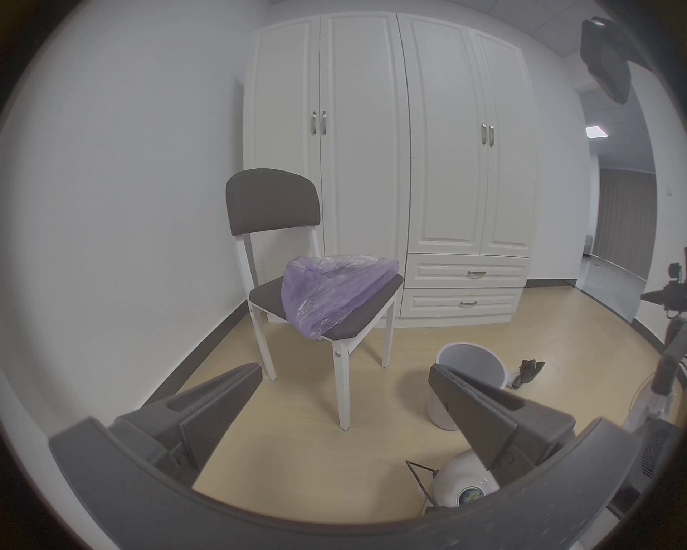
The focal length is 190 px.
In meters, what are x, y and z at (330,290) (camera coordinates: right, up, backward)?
(-0.028, -0.031, -0.403)

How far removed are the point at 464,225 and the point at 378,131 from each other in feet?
1.936

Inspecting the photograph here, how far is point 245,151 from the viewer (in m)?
0.744

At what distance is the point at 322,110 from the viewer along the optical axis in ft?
2.148

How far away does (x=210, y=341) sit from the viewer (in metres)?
0.831

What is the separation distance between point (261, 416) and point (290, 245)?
75.5cm

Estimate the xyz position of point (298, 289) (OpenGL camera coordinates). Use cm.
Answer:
(-10.4, -3.0, -41.9)

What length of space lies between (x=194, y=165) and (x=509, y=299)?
1.887 metres

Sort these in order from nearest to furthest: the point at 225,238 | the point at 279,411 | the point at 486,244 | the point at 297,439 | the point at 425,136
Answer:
the point at 297,439 < the point at 279,411 < the point at 425,136 < the point at 486,244 < the point at 225,238

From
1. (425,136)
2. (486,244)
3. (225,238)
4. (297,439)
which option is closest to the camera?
(297,439)

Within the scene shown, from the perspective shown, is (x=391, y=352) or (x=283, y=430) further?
(x=391, y=352)

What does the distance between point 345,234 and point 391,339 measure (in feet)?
1.669

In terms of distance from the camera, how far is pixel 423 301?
94.9 centimetres

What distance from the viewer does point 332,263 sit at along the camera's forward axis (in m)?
0.618

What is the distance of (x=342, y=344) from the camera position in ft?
1.212

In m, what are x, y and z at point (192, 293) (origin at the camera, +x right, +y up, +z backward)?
(-0.737, -0.083, -0.750)

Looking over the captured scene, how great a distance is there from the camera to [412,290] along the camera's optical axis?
3.059ft

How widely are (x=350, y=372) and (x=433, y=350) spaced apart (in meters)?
0.430

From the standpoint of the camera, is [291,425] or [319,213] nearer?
[291,425]

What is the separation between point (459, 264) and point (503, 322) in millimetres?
595

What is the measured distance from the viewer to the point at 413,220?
803 mm

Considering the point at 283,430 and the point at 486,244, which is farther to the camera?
the point at 486,244

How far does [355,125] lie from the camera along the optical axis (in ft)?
2.206
